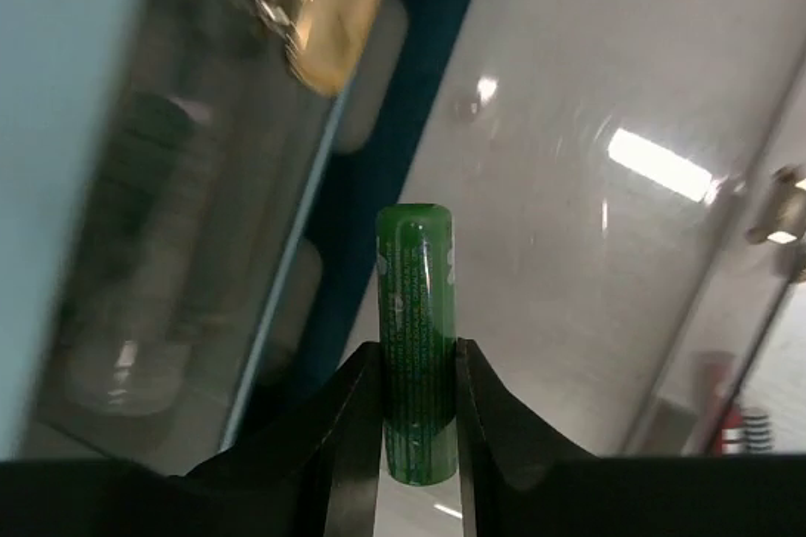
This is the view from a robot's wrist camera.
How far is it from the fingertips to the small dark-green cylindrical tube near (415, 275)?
2.6 cm
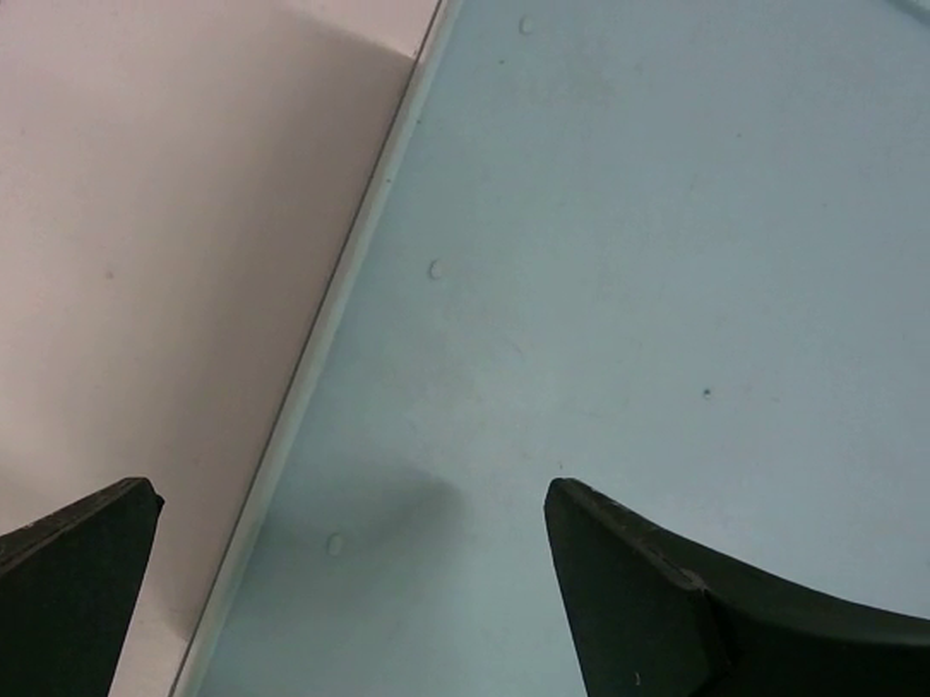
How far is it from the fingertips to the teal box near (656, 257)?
12.1 cm
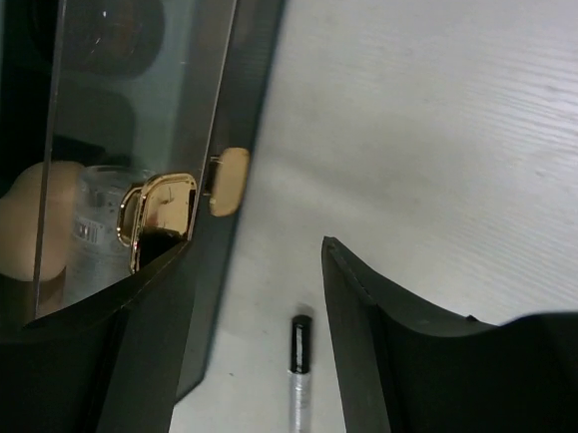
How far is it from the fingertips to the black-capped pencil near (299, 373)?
14.7 cm
